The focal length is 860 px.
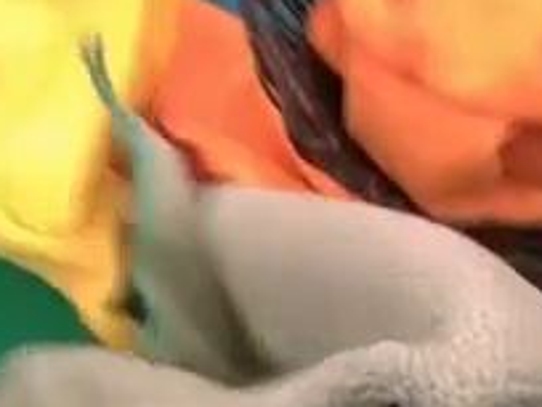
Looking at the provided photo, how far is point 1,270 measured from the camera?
463mm

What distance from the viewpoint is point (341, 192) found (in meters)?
0.376

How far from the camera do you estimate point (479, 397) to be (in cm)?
9.2

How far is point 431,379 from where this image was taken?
0.307ft

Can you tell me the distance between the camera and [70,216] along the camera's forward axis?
1.319 ft

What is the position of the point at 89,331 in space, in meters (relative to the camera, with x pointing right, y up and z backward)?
(-0.091, -0.065, -0.445)

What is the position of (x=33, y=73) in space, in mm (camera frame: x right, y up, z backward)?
(-114, 62, -444)

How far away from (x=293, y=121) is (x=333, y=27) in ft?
0.194

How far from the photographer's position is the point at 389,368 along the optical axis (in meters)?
0.096

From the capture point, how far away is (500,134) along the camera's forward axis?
0.349 m

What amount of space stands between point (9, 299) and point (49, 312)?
2.3 cm

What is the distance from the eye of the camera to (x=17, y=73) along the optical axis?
44.7 centimetres

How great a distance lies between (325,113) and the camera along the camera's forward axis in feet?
1.302

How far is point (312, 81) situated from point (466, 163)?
0.082 m

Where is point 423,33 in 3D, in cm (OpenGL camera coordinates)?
(6.3, 6.9, -35.9)
